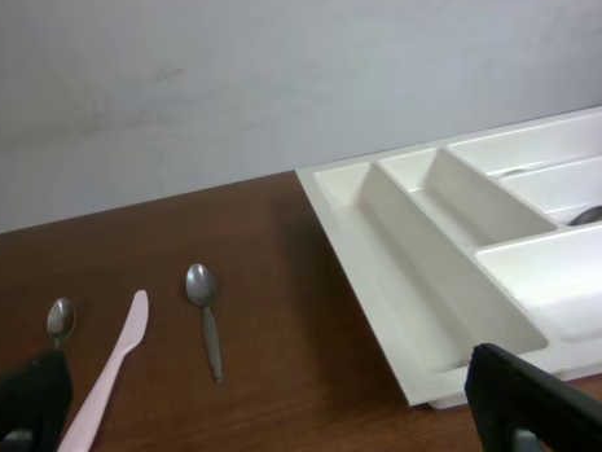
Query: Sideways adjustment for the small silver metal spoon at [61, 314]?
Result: 0.201 metres left
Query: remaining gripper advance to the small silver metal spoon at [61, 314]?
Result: 0.248 metres
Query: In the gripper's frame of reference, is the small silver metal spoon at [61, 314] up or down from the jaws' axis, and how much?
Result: 0.185 metres down
